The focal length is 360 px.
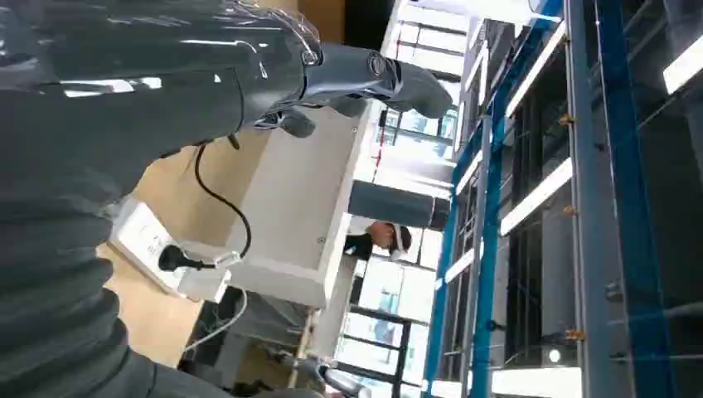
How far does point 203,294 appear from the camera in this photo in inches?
22.20

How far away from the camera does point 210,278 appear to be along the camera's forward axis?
56.7 cm

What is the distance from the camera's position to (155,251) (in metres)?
0.48
